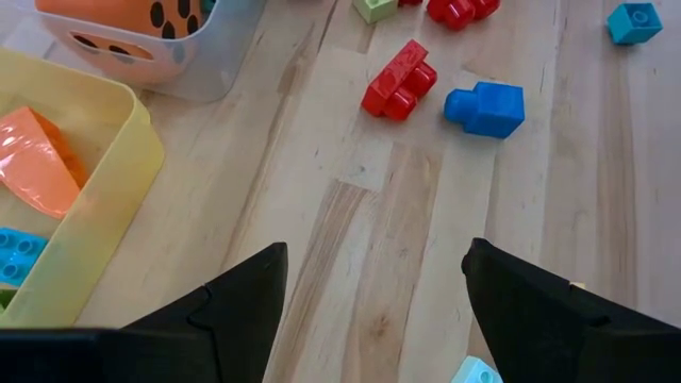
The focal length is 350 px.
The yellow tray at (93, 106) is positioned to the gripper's left.
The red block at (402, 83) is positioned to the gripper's right.
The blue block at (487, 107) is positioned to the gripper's right.
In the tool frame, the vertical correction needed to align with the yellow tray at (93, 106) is 1.1 inches up.
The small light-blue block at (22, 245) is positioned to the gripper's left.
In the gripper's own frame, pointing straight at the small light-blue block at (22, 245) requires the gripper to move down.
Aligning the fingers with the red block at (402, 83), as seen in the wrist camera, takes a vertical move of 1.8 inches up.
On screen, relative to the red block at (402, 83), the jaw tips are lower.
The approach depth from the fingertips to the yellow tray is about 6.8 inches.
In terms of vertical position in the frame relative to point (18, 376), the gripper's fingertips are further up.
